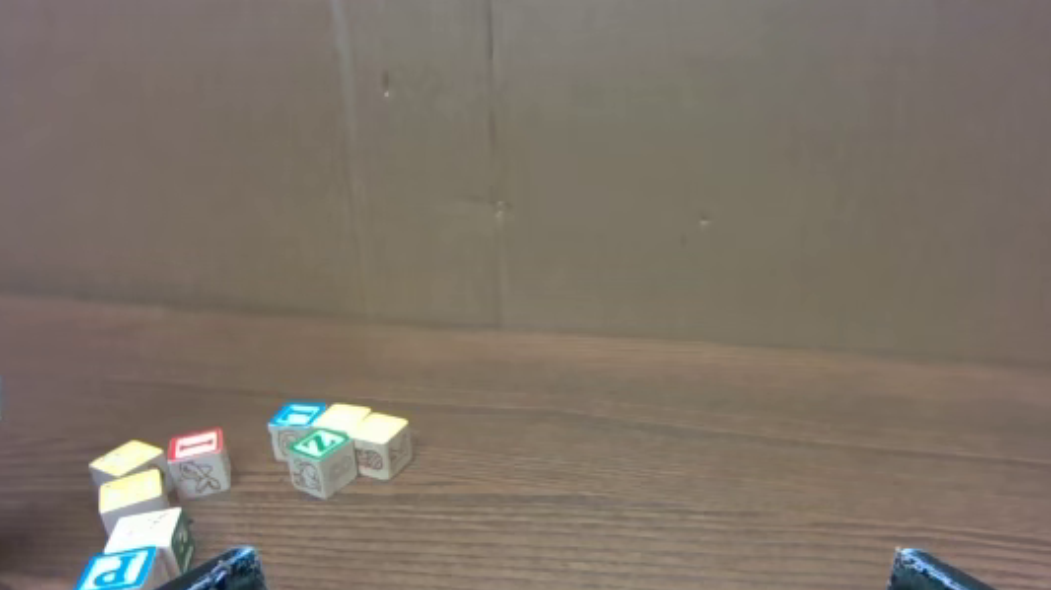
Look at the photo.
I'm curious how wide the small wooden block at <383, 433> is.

approximately 36 millimeters

